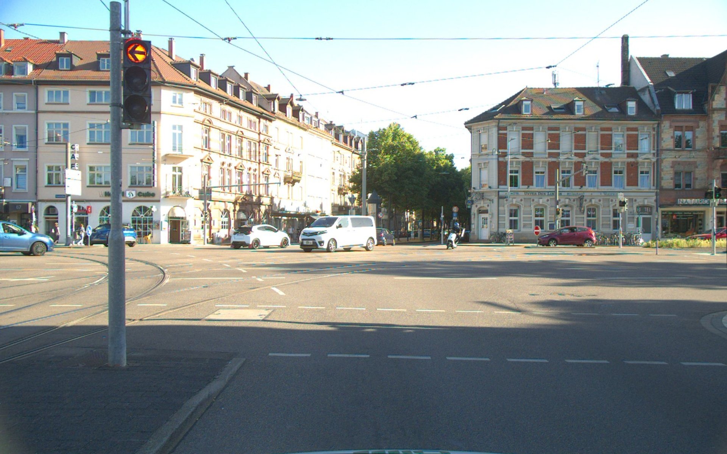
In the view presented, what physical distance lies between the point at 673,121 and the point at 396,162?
28.0 metres

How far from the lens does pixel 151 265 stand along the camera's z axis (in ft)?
70.4

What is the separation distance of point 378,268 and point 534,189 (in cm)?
4075

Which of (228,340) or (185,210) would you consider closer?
(228,340)

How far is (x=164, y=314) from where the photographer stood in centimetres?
964

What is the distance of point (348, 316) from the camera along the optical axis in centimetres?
981

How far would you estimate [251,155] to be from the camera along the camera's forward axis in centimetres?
7153

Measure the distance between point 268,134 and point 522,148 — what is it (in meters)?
32.3

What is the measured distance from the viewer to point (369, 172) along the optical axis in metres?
69.4

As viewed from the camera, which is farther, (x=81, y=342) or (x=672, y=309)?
(x=672, y=309)

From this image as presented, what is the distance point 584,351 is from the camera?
7.52 metres

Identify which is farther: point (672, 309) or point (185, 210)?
point (185, 210)

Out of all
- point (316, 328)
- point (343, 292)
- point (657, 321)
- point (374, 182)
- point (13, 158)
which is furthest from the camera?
point (374, 182)

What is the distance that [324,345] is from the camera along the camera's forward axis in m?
7.47

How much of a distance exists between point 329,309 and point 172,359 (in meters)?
4.13

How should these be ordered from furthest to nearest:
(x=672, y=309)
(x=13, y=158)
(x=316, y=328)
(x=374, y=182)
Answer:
(x=374, y=182), (x=13, y=158), (x=672, y=309), (x=316, y=328)

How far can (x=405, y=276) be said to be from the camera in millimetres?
17232

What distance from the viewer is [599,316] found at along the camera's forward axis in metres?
10.4

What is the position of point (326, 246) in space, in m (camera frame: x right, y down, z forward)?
(-2.23, 1.16, 31.60)

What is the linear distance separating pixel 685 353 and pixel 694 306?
193 inches

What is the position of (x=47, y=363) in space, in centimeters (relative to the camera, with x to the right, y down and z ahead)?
(-328, 136, 622)

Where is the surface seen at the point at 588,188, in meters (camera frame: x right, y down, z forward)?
(20.71, -3.10, 57.73)

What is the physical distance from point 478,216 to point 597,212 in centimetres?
1121
